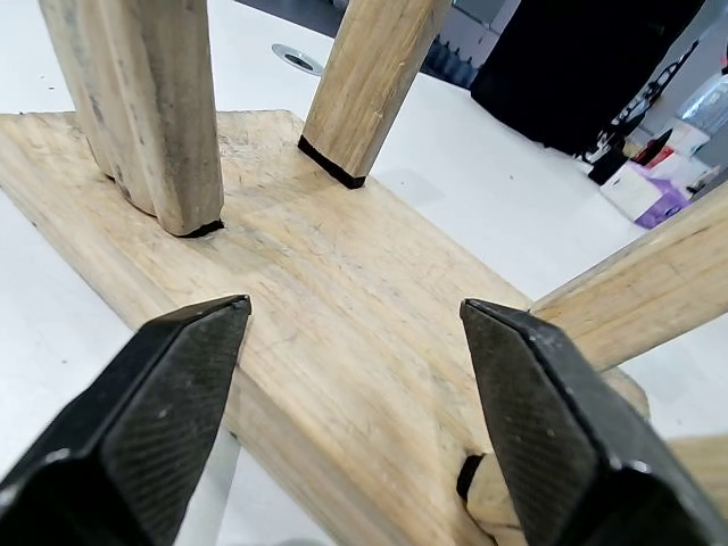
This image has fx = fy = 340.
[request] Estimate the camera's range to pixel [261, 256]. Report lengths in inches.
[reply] 4.7 inches
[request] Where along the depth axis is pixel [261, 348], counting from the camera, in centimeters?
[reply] 9.7 centimeters
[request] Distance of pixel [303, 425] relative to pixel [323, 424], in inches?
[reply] 0.2 inches
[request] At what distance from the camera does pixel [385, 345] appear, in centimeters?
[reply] 11.6 centimeters
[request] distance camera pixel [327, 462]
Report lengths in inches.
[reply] 3.5 inches
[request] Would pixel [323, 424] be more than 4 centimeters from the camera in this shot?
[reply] yep
